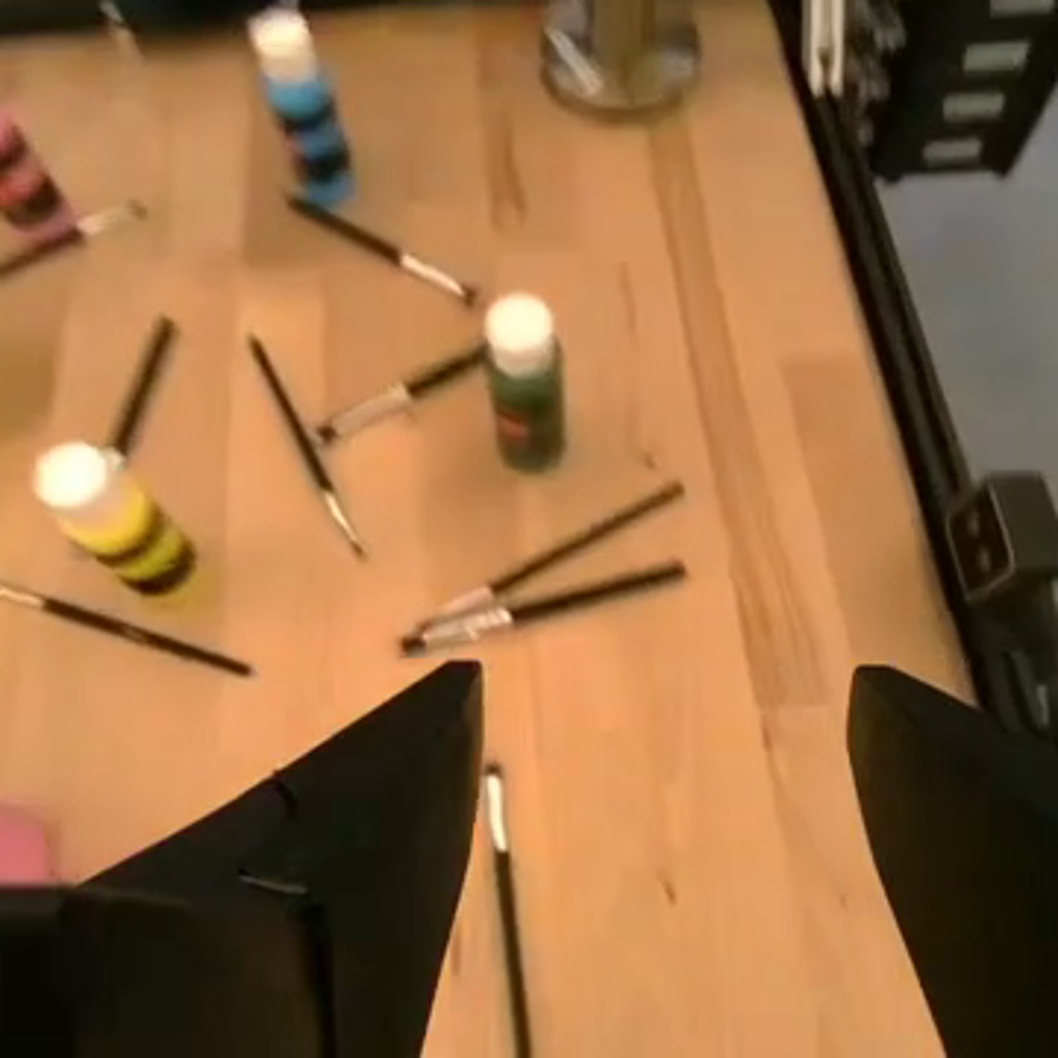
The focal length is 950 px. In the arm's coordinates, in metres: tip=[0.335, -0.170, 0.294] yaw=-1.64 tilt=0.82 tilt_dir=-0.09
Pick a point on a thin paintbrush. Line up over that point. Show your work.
Thin paintbrush: at (289, 412)
Where the gripper would land: (587, 929)
Error right in the picture ≈ -0.150 m
Error up in the picture ≈ 0.240 m
Picture right, in the arm's axes = (cos(yaw), sin(yaw)) = (cos(-1.64), sin(-1.64)) = (-0.069, -0.998)
Picture up, in the arm's axes = (-sin(yaw), cos(yaw)) = (0.998, -0.069)
Move = error right × picture right + error up × picture up = -0.150 × (-0.069, -0.998) + 0.240 × (0.998, -0.069) = (0.250, 0.133) m
Target = tip + move = (0.335, -0.170) + (0.250, 0.133) = (0.585, -0.037) m
Length of the move = √(0.250² + 0.133²) = 0.283 m
Already lined up (within 0.02 m)? 0.283 ≥ 0.02, so no
